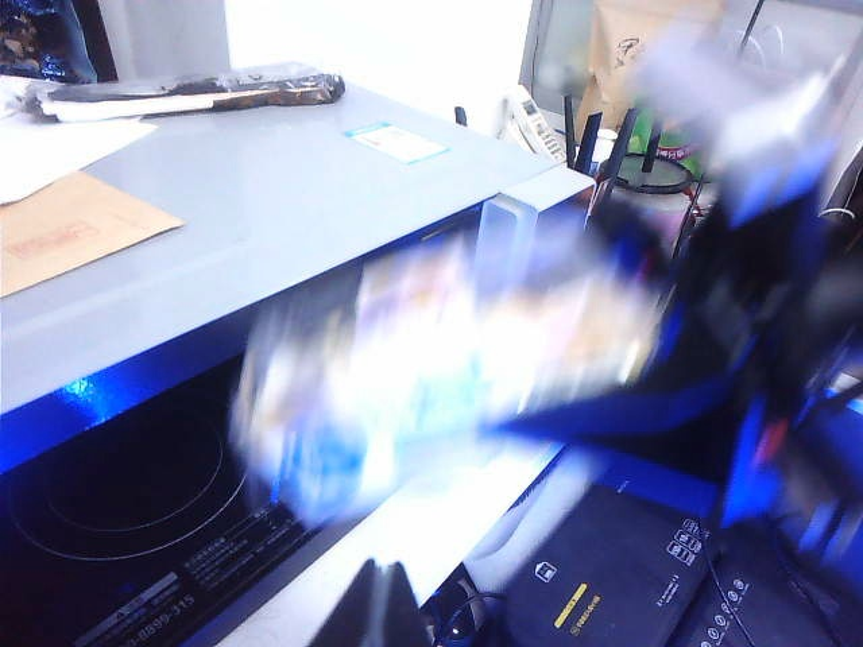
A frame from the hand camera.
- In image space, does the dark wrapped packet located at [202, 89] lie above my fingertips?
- yes
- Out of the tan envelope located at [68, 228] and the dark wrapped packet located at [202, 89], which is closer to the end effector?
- the tan envelope
